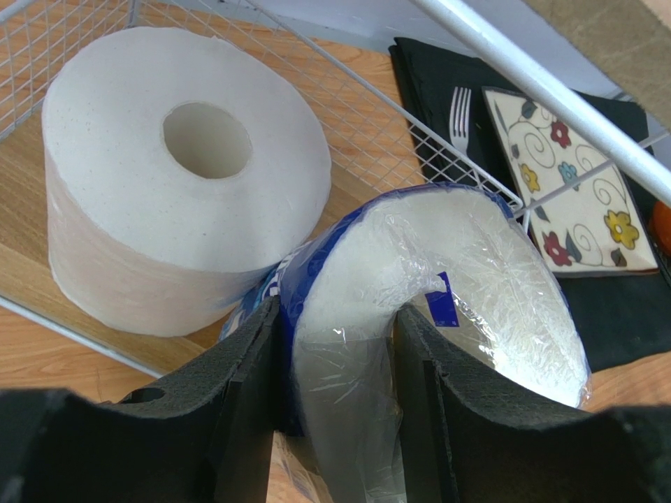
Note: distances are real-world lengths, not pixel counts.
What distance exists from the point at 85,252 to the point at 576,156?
526 millimetres

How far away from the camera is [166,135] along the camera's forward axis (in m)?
0.18

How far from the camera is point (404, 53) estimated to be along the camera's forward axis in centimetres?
44.3

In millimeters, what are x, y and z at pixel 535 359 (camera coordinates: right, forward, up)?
(61, 137, -33)

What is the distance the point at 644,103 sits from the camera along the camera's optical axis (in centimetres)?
6.1

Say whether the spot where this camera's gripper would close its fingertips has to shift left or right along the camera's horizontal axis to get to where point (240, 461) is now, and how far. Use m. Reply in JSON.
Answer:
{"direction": "left", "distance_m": 0.017}

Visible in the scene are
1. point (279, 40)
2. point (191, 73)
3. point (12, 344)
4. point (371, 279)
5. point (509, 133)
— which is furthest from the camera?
point (509, 133)

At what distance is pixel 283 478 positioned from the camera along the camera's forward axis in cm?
25.4

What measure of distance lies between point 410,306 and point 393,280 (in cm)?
1.0

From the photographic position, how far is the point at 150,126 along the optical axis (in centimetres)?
16.8

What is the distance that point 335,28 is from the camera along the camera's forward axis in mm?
438

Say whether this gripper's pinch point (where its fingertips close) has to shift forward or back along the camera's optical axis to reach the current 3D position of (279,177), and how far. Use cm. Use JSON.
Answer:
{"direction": "forward", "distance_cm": 3.7}

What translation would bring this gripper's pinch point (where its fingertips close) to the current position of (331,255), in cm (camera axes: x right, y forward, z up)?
(-0.2, -2.6, 1.9)

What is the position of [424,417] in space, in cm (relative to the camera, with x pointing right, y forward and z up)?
(1.8, 8.9, -3.3)

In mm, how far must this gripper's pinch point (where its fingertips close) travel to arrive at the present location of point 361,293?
29

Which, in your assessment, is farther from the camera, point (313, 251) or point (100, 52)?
point (100, 52)

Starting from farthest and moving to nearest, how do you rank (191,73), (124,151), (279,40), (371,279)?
(279,40)
(191,73)
(124,151)
(371,279)

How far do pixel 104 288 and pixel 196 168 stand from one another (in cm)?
6.3

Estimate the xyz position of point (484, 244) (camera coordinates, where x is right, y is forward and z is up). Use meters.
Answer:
(0.046, 0.139, 0.002)

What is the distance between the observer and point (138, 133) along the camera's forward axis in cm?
16.5

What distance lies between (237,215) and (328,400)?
0.278 ft

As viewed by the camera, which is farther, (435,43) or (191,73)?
(435,43)

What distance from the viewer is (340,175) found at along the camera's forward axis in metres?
0.35

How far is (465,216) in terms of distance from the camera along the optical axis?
13.9 cm

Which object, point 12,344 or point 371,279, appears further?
point 12,344

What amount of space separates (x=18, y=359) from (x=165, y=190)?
13.0 cm

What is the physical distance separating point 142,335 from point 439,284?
0.17 meters
